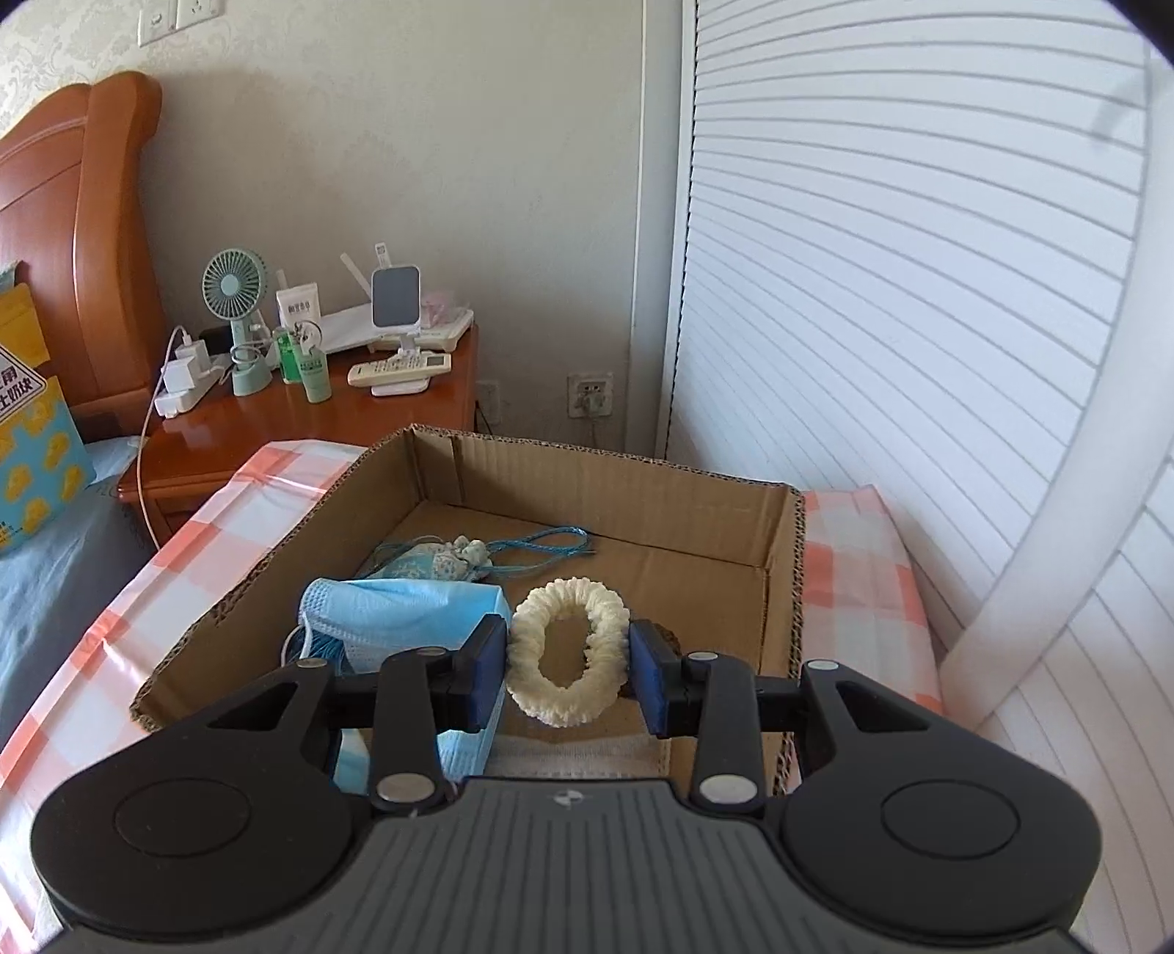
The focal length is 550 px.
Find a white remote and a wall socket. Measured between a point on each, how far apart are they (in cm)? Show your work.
White remote: pixel (417, 365), depth ≈ 66.6 cm
Wall socket: pixel (585, 389), depth ≈ 102.2 cm
Offset in the image plane ≈ 22.9 cm
Depth offset = 102.2 - 66.6 = 35.6 cm
Straight-line distance = √(offset in the image plane² + depth offset²) = √(22.9² + 35.6²) = 42.3 cm
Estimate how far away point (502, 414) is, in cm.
104.3
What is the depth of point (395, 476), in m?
0.349
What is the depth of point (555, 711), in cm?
12.7
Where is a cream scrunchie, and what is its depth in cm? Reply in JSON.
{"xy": [577, 704], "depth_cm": 12.9}
